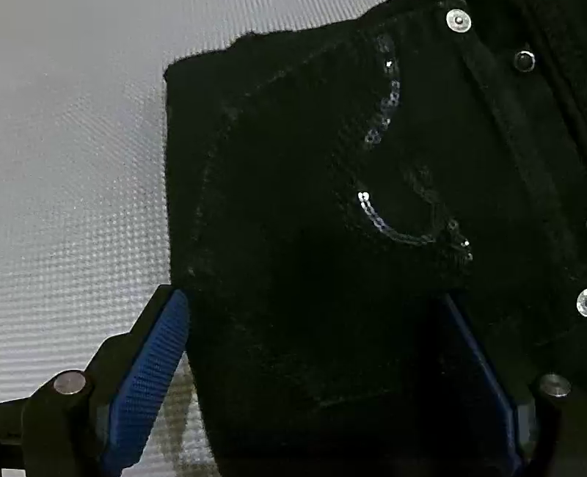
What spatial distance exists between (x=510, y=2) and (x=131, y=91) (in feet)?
0.629

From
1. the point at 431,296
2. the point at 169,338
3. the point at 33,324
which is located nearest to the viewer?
the point at 169,338

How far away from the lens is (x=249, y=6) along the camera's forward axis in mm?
253

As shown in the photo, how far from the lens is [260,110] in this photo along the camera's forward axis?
15.8cm

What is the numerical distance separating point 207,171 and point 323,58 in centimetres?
6.1

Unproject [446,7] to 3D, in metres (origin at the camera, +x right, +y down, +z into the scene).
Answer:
(0.061, -0.091, 0.155)

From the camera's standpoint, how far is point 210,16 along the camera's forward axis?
248mm

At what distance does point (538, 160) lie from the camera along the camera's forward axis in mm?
143

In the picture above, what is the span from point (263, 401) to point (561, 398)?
3.50 inches

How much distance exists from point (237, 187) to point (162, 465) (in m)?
0.112

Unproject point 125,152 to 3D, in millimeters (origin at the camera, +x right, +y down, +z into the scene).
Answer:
(-81, -40, 204)

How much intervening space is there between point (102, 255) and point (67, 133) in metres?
0.073

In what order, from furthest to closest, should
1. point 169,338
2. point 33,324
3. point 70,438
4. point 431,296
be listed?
point 33,324
point 431,296
point 169,338
point 70,438

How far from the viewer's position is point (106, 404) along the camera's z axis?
0.077 metres

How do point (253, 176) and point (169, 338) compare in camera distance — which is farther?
point (253, 176)

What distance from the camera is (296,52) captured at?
0.166 m

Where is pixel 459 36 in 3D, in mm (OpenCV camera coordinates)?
(65, -77, 154)

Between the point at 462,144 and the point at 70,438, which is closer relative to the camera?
the point at 70,438

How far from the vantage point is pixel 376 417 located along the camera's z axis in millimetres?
128

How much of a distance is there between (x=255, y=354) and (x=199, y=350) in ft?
0.064

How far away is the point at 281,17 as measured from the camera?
0.249 metres

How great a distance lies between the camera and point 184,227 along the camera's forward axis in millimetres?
159

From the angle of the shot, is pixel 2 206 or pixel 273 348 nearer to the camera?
pixel 273 348
